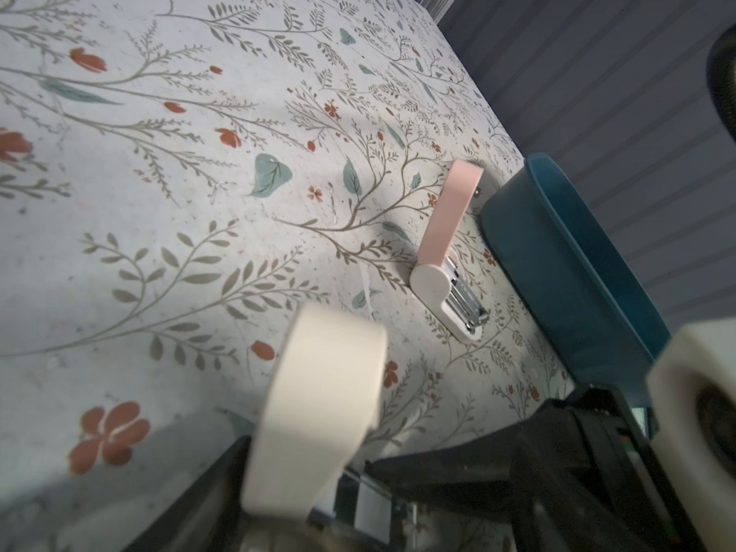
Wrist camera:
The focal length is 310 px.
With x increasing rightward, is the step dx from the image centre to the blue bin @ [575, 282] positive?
yes
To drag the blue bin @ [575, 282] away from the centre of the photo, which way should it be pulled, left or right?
right
